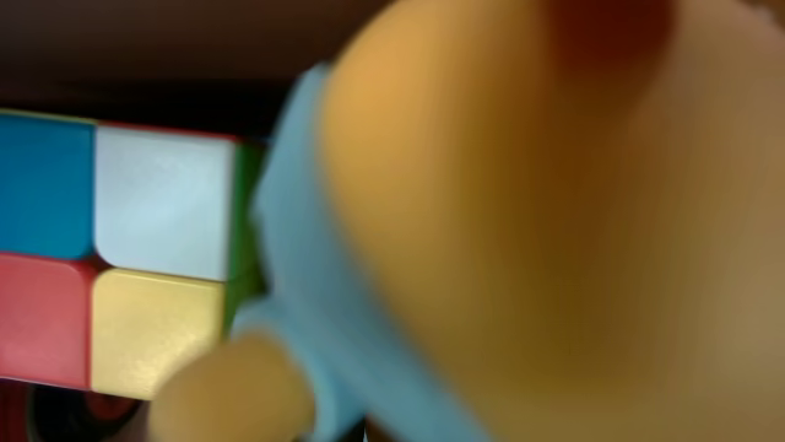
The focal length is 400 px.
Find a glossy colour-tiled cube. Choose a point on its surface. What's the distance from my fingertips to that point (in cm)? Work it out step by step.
Where the fingertips would meet: at (387, 366), depth ≈ 9.5 cm
Glossy colour-tiled cube: at (164, 171), depth ≈ 6.9 cm
Ahead = object depth - fingertip depth = 6.9 - 9.5 = -2.6 cm
Right of the fingertips ≈ -3.9 cm
Down from the fingertips ≈ -4.3 cm
Straight-line distance = √(ahead² + right² + down²) = √((-2.6)² + (-3.9)² + (-4.3)²) = 6.4 cm
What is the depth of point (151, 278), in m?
0.072
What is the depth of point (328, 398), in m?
0.066
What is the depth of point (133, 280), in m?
0.072
